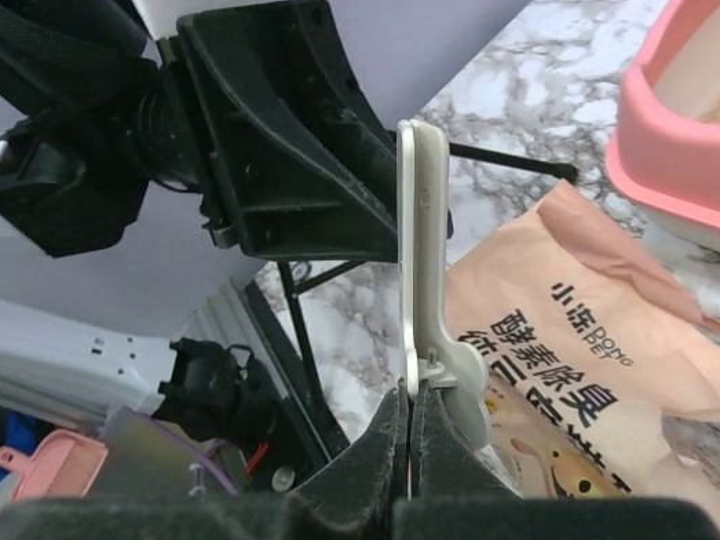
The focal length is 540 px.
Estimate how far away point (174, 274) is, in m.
0.794
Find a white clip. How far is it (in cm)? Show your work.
Location: (437, 357)
Edges: (402, 122), (453, 422)
Span in pixels = √((453 - 402)² + (422 - 122)²) = 304 px
Real span ≈ 8.6 cm
Depth = focal length × real span / span in pixels = 540 × 8.6 / 304 = 15.3 cm
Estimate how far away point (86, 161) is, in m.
0.277
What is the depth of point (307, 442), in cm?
59.6
